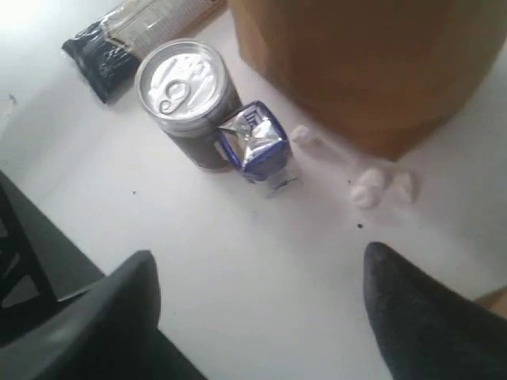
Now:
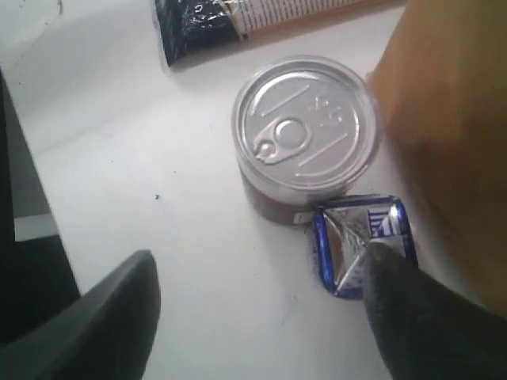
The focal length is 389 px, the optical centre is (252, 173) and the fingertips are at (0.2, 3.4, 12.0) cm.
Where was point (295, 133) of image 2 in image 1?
[179, 88]
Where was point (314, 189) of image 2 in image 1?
[204, 112]
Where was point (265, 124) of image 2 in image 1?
[159, 92]
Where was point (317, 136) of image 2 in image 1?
[192, 84]
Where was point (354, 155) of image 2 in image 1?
[218, 83]
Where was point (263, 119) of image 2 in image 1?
[157, 90]
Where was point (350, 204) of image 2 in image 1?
[232, 116]
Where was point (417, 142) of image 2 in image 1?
[264, 66]
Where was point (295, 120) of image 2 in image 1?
[175, 82]
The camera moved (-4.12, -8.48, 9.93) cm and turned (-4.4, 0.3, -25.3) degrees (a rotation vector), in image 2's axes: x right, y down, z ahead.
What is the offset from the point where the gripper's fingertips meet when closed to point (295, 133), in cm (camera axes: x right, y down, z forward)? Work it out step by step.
Match in image 1: (179, 88)
Lens distortion: small
Without the rotation = (179, 88) rotated by (4.4, -0.3, 25.3) degrees = (226, 33)
Shift in y = 33 - 133 = -100 px
Pixels from centre = 33 - 173 = -140 px
Depth = (focal length · move down - pixels from centre · move ahead) / shift = (389 · (-8.48) - (-140) · 9.93) / (-100) = (-3298.72 - (-1390.2)) / (-100) = -1908.52 / (-100) = 19.1 cm
Right of the camera = (x - centre x) · depth / focal length = (295 - 252) · 19.1 / 389 = 2.1 cm
Down from the camera = (y - centre y) · depth / focal length = (133 - 173) · 19.1 / 389 = -2.0 cm
Offset = (right, down, depth) - fingertips = (2.1, -2.0, 19.1) - (0.2, 3.4, 12.0) = (1.9, -5.4, 7.1) cm
Between the fingers? no
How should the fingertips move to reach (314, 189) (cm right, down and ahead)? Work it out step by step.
Match in image 1: (204, 112)
Lens distortion: small
Without the rotation = (204, 112) rotated by (4.4, -0.3, 25.3) degrees = (239, 66)
Shift in y = 66 - 189 = -123 px
Pixels from centre = 66 - 173 = -107 px
Depth = (focal length · move down - pixels from centre · move ahead) / shift = (389 · (-8.48) - (-107) · 9.93) / (-123) = (-3298.72 - (-1062.51)) / (-123) = -2236.21 / (-123) = 18.2 cm
Right of the camera = (x - centre x) · depth / focal length = (314 - 252) · 18.2 / 389 = 2.9 cm
Down from the camera = (y - centre y) · depth / focal length = (189 - 173) · 18.2 / 389 = 0.7 cm
Offset = (right, down, depth) - fingertips = (2.9, 0.7, 18.2) - (0.2, 3.4, 12.0) = (2.7, -2.7, 6.2) cm
Between the fingers? no
